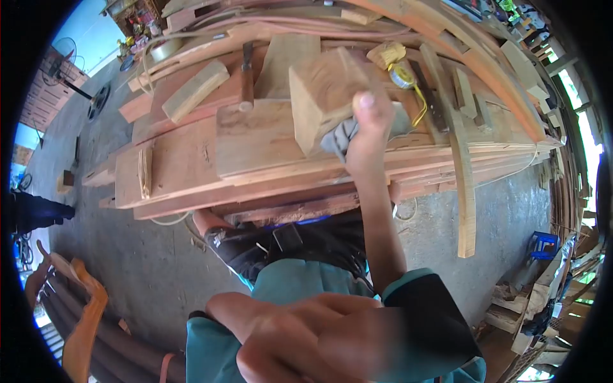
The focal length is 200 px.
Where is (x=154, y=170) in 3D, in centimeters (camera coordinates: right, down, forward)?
(-38.9, -6.8, 37.0)

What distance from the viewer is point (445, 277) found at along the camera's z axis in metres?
1.08

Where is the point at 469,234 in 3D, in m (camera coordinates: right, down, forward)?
(0.384, 0.087, 0.350)

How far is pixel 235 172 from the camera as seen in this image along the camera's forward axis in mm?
368

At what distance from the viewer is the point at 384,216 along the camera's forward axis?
22.1 centimetres

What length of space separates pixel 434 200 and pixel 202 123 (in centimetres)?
129.2

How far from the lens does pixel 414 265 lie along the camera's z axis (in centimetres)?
107.4

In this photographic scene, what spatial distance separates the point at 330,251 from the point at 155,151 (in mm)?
503

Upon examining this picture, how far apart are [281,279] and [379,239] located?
0.15 m

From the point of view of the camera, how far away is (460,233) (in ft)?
1.18

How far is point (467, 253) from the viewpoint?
347 mm

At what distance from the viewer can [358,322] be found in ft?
0.26

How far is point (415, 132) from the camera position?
1.286ft

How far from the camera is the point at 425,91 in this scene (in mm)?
394

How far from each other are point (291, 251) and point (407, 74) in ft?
1.62

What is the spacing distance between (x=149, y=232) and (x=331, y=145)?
1.31 m

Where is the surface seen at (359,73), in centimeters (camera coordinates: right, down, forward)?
(3.6, -9.0, 11.9)
